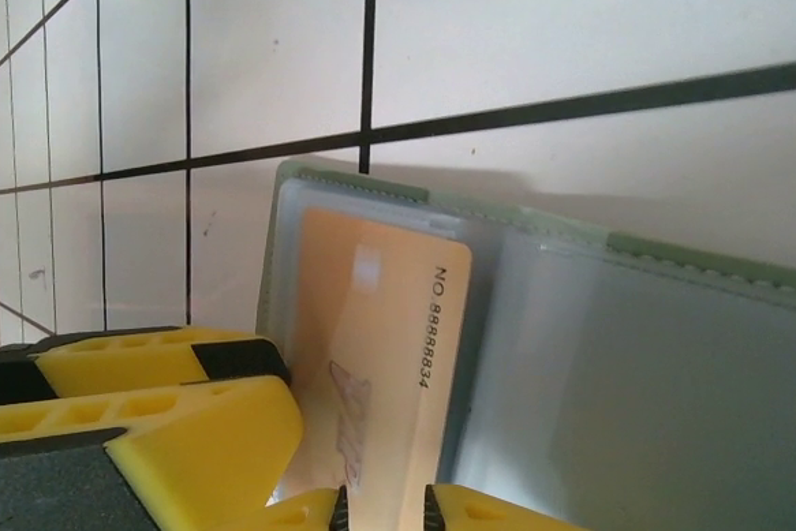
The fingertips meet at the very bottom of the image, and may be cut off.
Distance from the jaw tips to the card along the approach axis?
A: 90mm
B: 41mm

B: 41mm

In the wrist cam, what up/down offset separates the end effector's pointing axis from the card?
A: up 25mm
B: down 25mm

A: up 25mm

